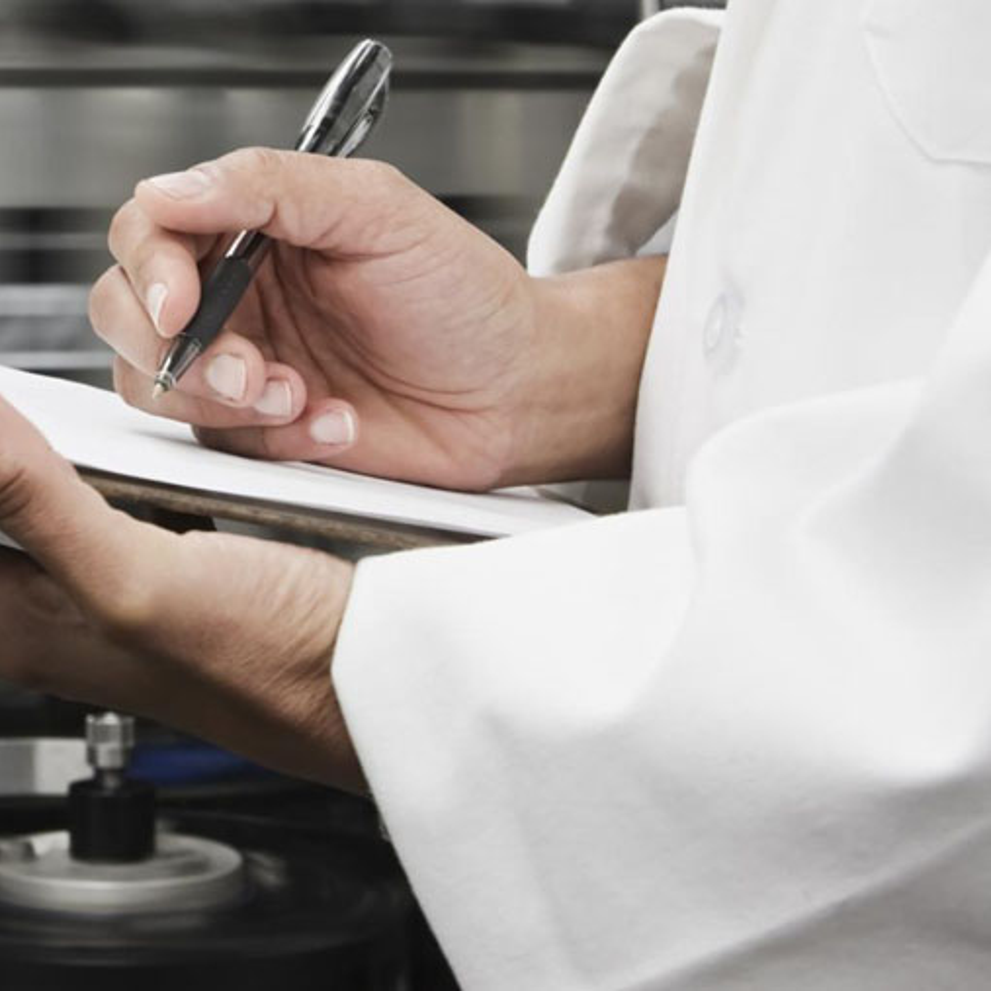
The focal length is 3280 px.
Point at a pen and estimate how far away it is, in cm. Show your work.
Pixel: (249, 247)
Endpoints: (155, 395), (386, 47)
Size in pixels = √((386 - 155)² + (395 - 47)²) = 418 px
Actual size ≈ 12.5 cm
Distance = focal length · actual size / size in pixels = 3280 · 12.5 / 418 = 98.1 cm
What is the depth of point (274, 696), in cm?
83.0
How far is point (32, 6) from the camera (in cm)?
124.7
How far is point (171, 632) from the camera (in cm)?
82.1
